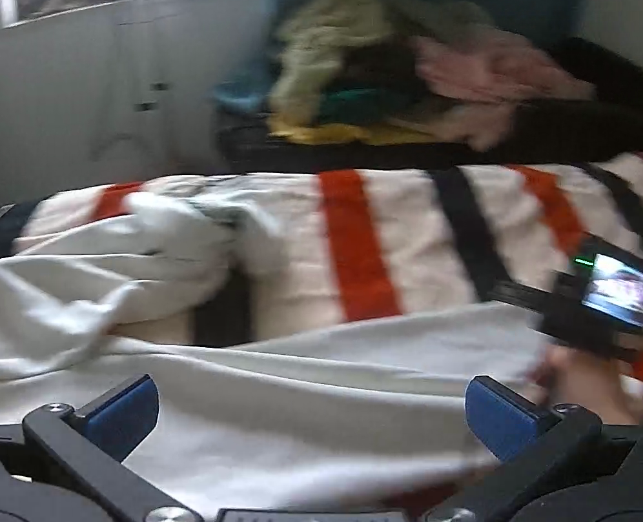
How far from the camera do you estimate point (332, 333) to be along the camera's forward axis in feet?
2.071

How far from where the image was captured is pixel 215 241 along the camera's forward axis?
2.251ft

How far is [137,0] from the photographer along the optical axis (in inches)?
59.47

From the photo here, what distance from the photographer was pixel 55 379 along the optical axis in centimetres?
52.1

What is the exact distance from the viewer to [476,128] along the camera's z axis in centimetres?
142.8

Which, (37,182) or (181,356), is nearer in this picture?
(181,356)

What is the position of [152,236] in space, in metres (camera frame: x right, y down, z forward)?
(-0.252, -0.037, 0.691)

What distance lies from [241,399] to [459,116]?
1232 millimetres

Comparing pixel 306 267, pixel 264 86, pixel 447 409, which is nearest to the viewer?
pixel 447 409

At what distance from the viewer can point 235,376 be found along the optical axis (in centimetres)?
52.8

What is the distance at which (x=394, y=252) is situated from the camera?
31.21 inches

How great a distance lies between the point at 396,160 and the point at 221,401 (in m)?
1.089

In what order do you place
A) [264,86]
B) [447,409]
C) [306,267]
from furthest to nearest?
[264,86]
[306,267]
[447,409]

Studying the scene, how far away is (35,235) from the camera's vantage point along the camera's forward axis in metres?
0.754

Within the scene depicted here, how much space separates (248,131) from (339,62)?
14.51 inches

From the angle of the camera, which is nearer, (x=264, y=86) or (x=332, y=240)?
(x=332, y=240)

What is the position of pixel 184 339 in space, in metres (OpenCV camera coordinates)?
(-0.187, 0.108, 0.640)

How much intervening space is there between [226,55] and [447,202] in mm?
1247

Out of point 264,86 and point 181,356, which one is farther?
point 264,86

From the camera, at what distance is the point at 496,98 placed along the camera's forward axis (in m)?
1.421

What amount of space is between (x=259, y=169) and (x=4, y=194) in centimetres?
128.4

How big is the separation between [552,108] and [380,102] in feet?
1.797

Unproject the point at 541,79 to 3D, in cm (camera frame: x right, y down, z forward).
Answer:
(75.6, -62.7, 145.8)
